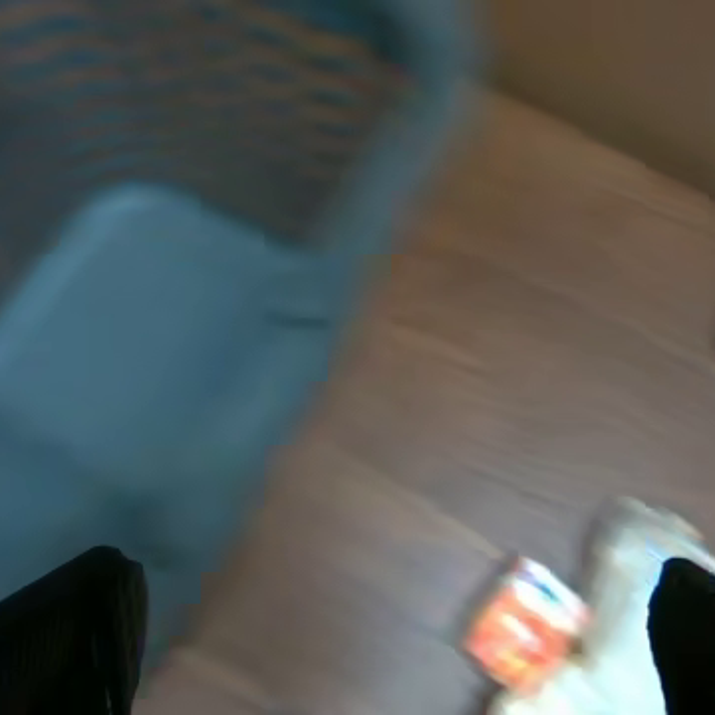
Which way, right or left, should the orange packet be shifted to be centred horizontally in the image?
Answer: left
If the gripper moves 40 cm straight forward, do its fingertips overshoot the position level with the orange packet? True or false?
Answer: true
